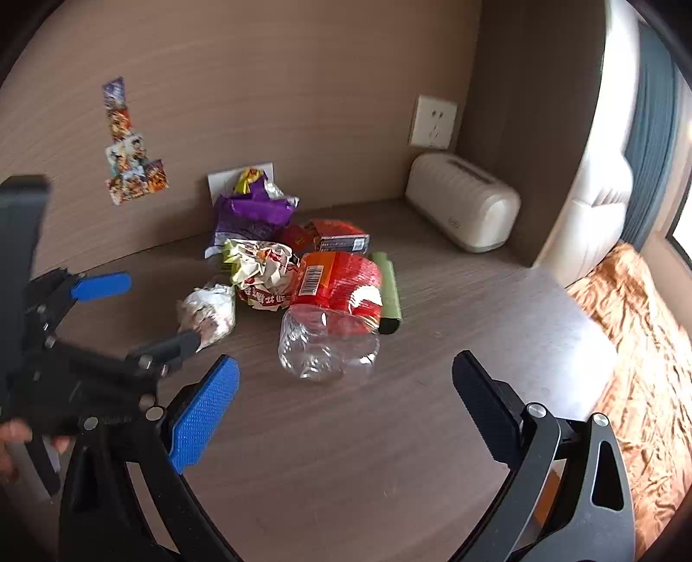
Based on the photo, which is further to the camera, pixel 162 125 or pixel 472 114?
pixel 472 114

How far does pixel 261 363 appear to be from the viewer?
208mm

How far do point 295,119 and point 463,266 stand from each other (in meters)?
0.286

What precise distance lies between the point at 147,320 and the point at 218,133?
0.225 meters

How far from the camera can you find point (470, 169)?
0.347m

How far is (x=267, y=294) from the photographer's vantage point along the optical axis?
0.717 ft

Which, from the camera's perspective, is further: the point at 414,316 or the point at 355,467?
the point at 414,316

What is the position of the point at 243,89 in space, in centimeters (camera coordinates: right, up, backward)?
(-11.7, 22.2, -22.6)

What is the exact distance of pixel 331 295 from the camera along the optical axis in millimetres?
195

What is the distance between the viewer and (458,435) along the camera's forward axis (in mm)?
173

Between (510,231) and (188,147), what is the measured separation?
46.6cm

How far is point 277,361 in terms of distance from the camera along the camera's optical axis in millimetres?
211

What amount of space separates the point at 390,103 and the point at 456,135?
0.151m

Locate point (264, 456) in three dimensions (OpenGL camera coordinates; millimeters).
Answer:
(-57, -122, -153)

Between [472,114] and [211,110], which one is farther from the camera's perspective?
[472,114]

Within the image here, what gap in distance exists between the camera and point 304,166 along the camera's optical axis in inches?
13.13

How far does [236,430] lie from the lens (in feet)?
0.538

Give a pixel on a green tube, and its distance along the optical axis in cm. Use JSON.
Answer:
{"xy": [389, 294], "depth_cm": 24.2}
